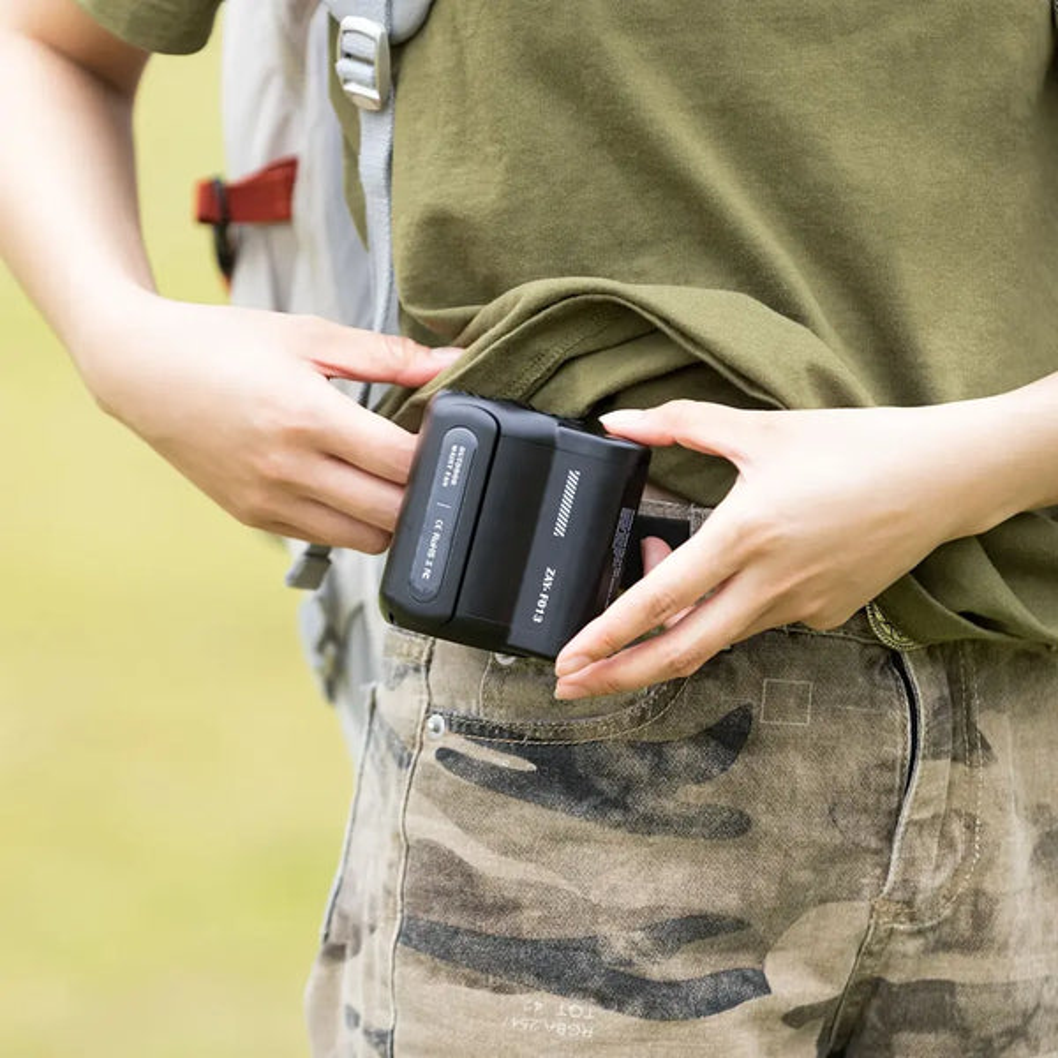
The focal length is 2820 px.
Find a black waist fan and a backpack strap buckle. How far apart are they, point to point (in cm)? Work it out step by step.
Black waist fan: pixel (512, 526), depth ≈ 96.2 cm
Backpack strap buckle: pixel (364, 62), depth ≈ 100.8 cm
Offset in the image plane ≈ 17.4 cm
Depth offset = 100.8 - 96.2 = 4.6 cm
Distance = sqrt(offset in the image plane^2 + depth offset^2) = sqrt(17.4^2 + 4.6^2) = 18.0 cm
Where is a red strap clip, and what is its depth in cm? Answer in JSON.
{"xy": [245, 205], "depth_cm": 120.0}
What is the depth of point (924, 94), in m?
1.003
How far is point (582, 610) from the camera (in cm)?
96.0
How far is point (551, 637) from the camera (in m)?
0.957
